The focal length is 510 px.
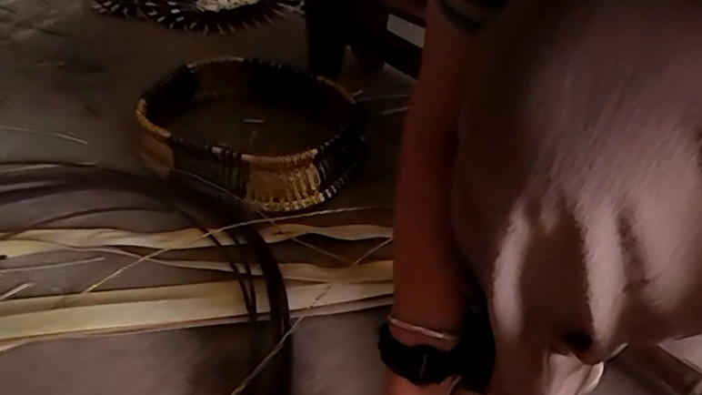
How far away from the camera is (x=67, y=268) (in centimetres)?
72.6

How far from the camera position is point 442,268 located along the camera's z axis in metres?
0.35

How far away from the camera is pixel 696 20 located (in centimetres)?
13.9

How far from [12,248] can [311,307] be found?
46.0 centimetres

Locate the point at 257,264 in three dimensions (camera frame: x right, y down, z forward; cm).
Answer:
(-12.7, 9.1, 69.7)

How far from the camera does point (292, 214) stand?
29.88 inches

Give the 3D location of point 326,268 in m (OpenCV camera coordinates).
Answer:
(-0.032, 0.095, 0.677)

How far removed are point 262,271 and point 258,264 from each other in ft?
0.04

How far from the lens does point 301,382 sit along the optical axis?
22.57 inches

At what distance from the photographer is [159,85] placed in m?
0.89

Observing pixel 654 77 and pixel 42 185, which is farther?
pixel 42 185

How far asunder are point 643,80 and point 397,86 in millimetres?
1056

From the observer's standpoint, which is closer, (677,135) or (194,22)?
(677,135)

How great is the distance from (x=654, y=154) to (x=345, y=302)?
1.711 feet

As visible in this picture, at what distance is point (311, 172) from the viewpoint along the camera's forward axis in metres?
0.76

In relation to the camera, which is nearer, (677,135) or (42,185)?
(677,135)

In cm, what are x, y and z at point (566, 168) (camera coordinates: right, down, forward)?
(6.9, -0.9, 16.2)

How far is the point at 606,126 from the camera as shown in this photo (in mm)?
151

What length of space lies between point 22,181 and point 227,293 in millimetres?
484

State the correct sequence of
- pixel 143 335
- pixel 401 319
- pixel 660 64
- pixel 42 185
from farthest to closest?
pixel 42 185 → pixel 143 335 → pixel 401 319 → pixel 660 64

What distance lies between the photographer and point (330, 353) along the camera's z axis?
600 millimetres

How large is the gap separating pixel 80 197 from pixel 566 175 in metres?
0.84

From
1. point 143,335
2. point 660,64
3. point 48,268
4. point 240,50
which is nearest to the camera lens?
point 660,64
